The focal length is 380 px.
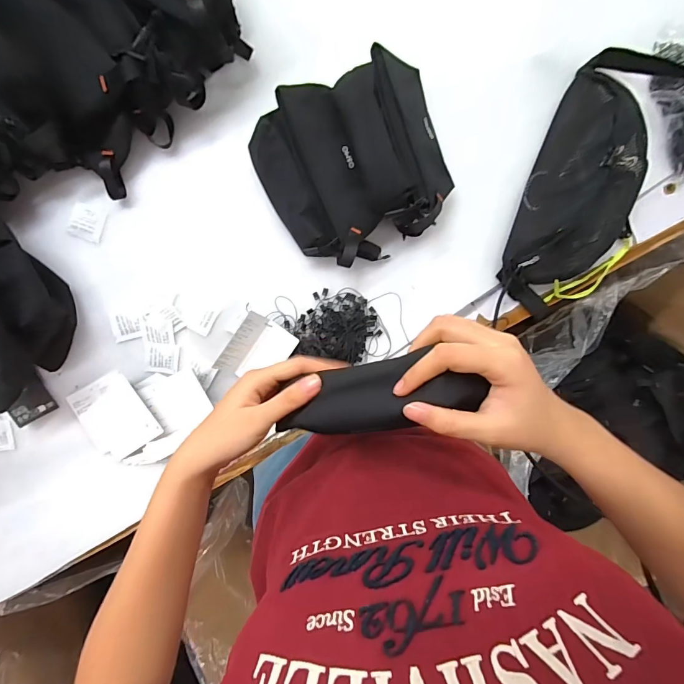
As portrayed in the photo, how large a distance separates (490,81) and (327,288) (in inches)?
14.97

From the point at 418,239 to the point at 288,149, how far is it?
0.206 metres

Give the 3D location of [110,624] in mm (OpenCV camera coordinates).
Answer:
(-181, 222, 290)

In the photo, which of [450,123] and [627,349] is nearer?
[450,123]

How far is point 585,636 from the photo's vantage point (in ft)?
0.571

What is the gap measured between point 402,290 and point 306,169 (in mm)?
202

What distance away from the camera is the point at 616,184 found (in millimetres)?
517

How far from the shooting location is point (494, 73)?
57.1 centimetres

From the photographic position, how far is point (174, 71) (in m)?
0.442

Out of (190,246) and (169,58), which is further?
(190,246)

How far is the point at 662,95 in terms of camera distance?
56.7 centimetres

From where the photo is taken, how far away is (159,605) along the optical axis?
1.005 feet

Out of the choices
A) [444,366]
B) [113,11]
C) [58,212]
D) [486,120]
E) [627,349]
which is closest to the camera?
[444,366]

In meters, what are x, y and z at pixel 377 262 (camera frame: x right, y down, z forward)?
(0.049, -0.111, 0.545)

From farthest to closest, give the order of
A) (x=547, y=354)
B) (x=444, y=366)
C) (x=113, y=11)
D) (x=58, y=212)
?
(x=547, y=354) > (x=58, y=212) > (x=113, y=11) > (x=444, y=366)

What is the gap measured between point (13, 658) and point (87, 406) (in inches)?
24.30

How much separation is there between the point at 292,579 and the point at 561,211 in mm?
517

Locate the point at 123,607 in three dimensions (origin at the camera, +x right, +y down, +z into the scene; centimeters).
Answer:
(-17.1, 20.8, 29.1)

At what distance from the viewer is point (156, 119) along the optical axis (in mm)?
492

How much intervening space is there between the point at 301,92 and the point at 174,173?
0.193 meters

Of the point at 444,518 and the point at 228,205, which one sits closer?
the point at 444,518

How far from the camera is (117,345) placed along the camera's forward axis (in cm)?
51.4

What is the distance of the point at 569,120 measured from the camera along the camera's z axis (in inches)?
21.15
